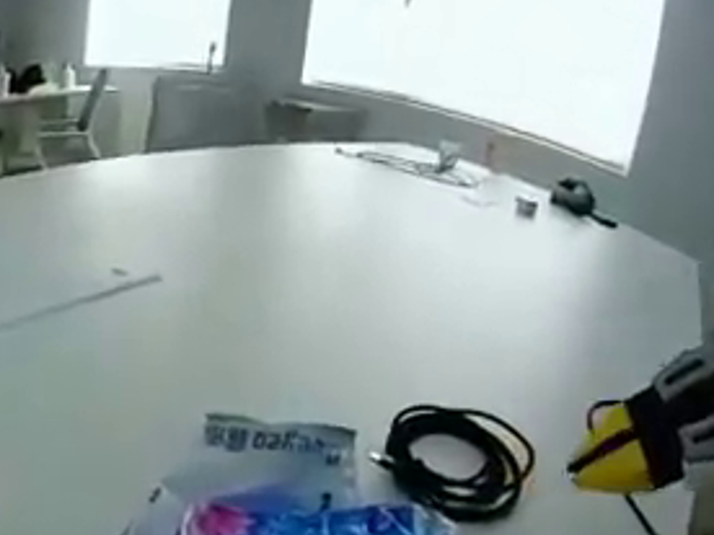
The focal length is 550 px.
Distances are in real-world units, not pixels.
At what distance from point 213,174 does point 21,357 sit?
2.529 feet

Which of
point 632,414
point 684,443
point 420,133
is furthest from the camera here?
point 420,133

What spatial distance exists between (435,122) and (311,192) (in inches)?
68.13

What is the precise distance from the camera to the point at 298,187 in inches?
43.13

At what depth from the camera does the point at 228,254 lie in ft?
2.19

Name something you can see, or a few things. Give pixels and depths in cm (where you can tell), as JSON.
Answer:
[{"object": "round white table", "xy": [200, 277], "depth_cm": 59.0}, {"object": "coiled black cable", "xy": [461, 461]}, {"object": "thin white strip", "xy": [24, 311], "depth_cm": 45.1}]

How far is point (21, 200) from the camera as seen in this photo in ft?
2.60

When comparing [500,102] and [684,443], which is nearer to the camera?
[684,443]

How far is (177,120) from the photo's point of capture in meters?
2.21

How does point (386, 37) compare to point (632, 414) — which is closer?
point (632, 414)

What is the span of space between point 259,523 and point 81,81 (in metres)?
4.69

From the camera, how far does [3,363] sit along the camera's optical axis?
0.37m

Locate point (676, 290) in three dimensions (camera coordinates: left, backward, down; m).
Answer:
(-0.719, -1.079, 0.006)

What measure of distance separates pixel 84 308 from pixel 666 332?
82.6 centimetres

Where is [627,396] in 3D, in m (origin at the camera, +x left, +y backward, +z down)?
(-0.301, -0.536, 0.122)

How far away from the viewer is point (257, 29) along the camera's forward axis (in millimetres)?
3058

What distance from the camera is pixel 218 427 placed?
333 millimetres

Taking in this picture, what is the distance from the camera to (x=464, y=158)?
256.8 centimetres
